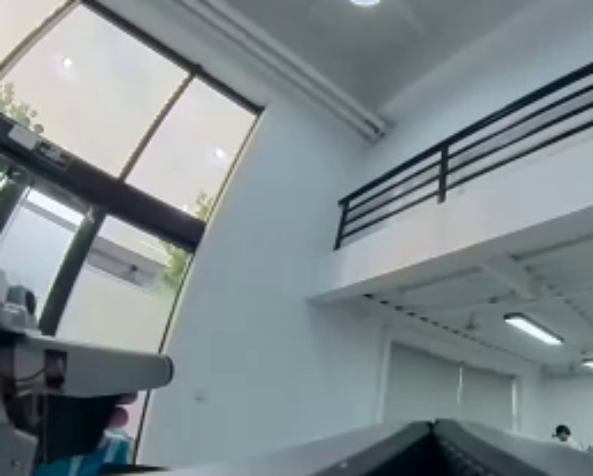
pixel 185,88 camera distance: 397.3 cm
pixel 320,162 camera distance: 414.0 cm
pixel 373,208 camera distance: 348.9 cm
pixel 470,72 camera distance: 319.8 cm
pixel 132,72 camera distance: 378.4 cm
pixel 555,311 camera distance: 286.1 cm
